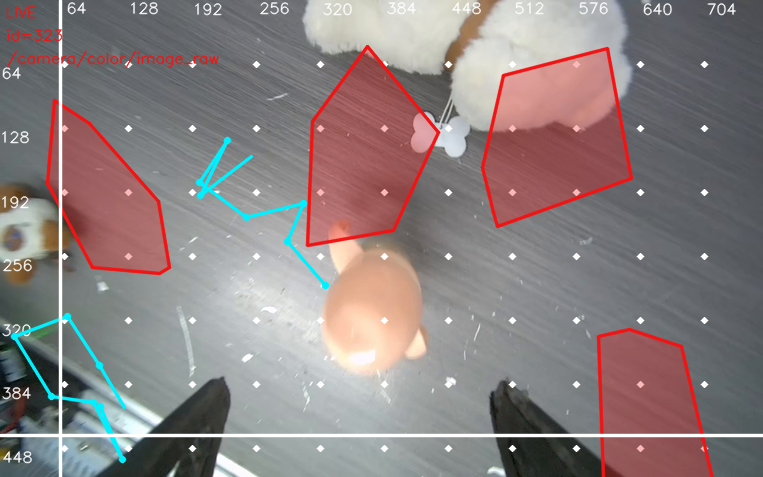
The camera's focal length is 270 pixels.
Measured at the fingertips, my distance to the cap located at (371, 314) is 0.050 m.
